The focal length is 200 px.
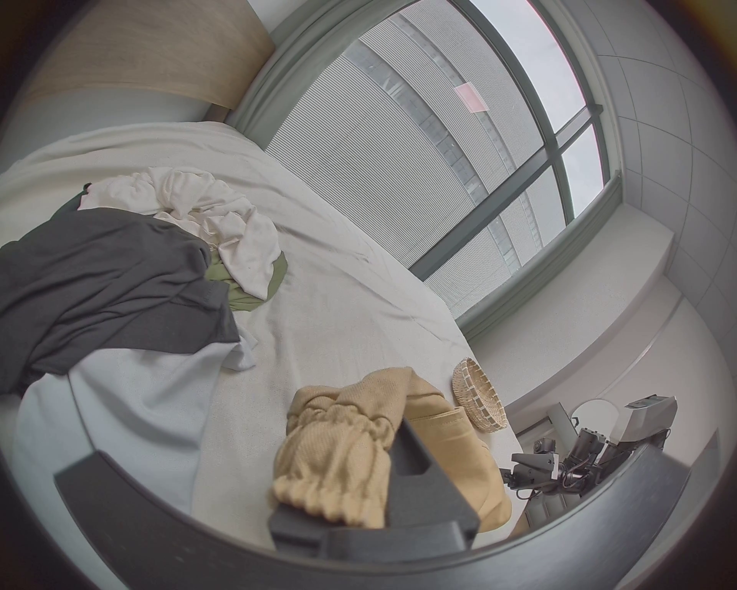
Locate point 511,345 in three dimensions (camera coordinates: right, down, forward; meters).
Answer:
(1.411, 0.486, 1.648)

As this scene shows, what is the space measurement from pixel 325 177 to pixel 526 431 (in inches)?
116.43

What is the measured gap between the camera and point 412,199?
123.3 centimetres

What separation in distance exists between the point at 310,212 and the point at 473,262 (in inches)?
53.43

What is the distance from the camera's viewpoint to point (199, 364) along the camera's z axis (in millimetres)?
144

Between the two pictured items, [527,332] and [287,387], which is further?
[527,332]

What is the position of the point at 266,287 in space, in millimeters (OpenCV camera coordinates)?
(-163, -13, 300)

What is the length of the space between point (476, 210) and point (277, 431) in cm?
167.3

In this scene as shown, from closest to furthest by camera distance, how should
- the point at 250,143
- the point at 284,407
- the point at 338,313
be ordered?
the point at 284,407
the point at 338,313
the point at 250,143

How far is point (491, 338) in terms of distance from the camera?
183.1 cm

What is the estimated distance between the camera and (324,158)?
98.6 cm

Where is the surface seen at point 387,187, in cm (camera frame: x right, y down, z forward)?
(12.3, -68.0, 115.7)

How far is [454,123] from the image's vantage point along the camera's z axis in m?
0.945

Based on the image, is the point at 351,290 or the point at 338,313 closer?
the point at 338,313

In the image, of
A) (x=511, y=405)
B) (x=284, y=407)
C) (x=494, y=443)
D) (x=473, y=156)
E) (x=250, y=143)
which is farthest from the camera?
(x=511, y=405)

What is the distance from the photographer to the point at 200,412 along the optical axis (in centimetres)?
13.2

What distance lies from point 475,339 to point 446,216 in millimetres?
1280

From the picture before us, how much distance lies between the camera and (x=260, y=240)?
1.013 ft

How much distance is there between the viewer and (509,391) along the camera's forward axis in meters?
1.482

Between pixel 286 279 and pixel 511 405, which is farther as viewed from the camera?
pixel 511 405

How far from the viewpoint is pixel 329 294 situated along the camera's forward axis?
436 millimetres

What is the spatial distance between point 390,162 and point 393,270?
67.7 cm

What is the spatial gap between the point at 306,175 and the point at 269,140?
28.6cm
